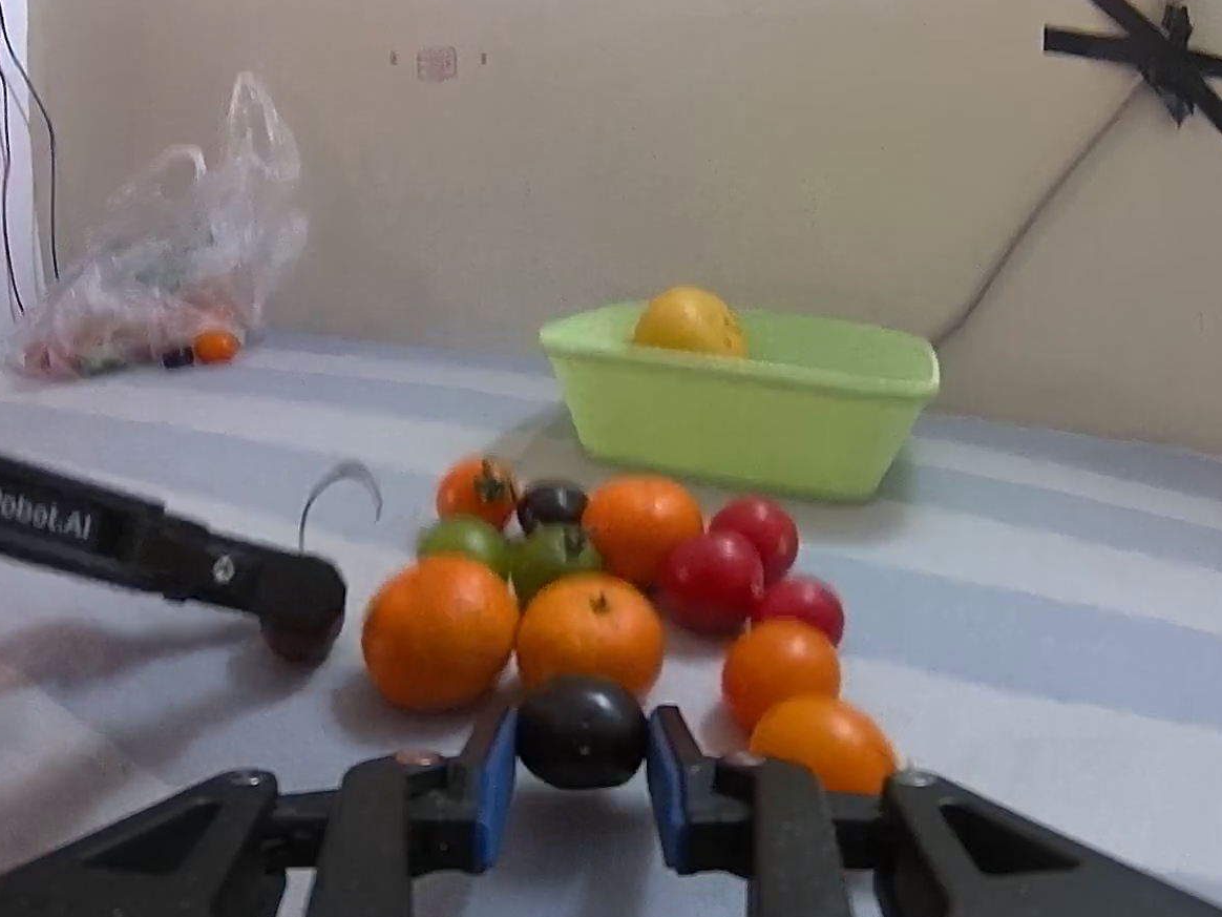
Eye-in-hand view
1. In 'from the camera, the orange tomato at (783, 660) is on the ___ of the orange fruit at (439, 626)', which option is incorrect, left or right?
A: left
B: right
A
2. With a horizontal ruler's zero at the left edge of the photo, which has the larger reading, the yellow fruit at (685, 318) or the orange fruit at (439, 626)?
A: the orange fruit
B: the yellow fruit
B
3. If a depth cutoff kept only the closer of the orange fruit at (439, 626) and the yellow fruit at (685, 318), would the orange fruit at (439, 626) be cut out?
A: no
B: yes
A
